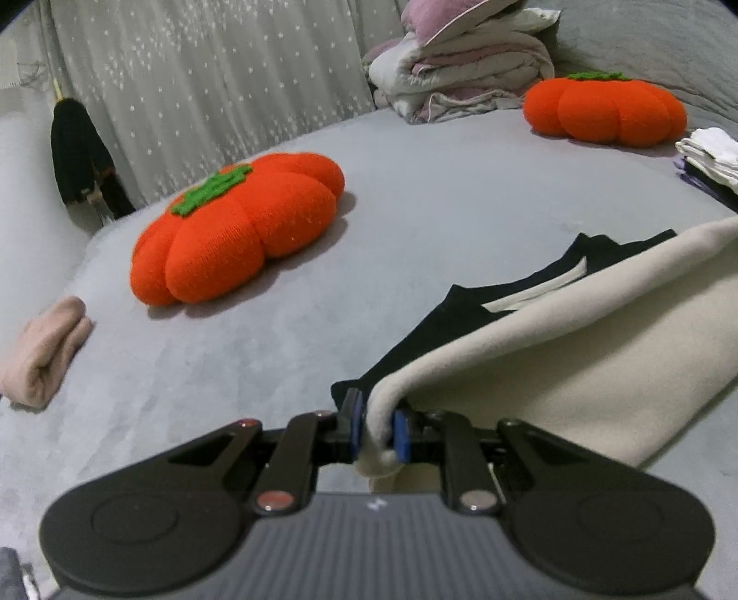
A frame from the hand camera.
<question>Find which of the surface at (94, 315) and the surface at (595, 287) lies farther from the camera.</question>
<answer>The surface at (94, 315).</answer>
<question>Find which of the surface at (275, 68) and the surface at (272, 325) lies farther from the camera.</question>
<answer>The surface at (275, 68).</answer>
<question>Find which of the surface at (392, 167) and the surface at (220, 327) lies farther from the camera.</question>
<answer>The surface at (392, 167).</answer>
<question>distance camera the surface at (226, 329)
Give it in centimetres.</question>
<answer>36.3 centimeters.</answer>
